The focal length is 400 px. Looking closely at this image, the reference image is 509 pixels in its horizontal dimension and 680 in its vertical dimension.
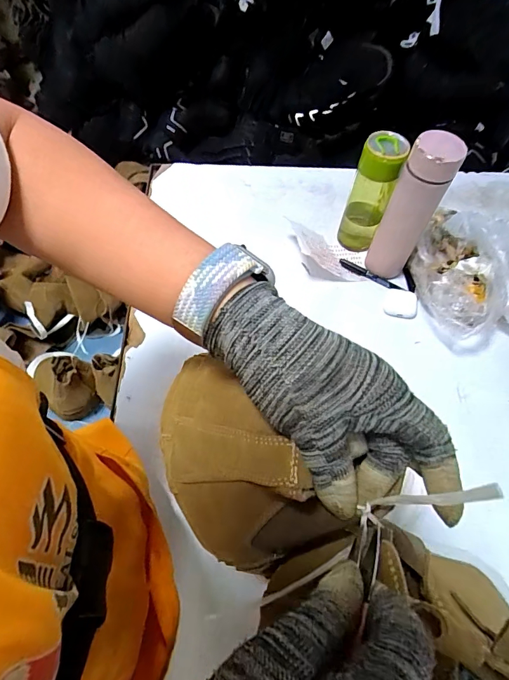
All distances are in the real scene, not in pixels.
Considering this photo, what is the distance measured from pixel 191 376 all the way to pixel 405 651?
0.227 metres

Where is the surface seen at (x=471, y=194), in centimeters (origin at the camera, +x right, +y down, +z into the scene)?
(45.2, -30.4, 83.8)

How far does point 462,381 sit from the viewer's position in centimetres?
62.5

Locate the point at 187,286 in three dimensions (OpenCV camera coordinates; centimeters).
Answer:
(-3.7, -3.0, 22.5)

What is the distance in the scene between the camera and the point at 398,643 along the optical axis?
156mm

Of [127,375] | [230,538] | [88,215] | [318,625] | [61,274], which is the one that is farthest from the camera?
[61,274]

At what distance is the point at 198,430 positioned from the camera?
27.8 cm

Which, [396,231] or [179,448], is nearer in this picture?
[179,448]

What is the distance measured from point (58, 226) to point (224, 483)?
0.188 meters

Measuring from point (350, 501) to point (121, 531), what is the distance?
18.8cm

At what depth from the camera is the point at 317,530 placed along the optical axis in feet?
0.793

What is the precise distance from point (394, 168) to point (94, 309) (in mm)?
1220

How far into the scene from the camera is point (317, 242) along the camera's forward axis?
0.712 meters

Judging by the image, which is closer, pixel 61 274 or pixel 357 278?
pixel 357 278

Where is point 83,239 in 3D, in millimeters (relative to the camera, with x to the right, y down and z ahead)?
(-103, -61, 242)

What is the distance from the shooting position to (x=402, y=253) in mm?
663

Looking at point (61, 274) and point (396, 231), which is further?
point (61, 274)

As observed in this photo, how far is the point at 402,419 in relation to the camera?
0.214 metres

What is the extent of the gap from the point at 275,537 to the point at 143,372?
37.5 cm

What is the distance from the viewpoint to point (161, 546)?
0.367 meters

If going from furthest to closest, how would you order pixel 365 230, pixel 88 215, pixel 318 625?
pixel 365 230, pixel 88 215, pixel 318 625

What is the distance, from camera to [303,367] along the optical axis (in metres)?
0.204

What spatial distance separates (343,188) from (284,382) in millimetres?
702
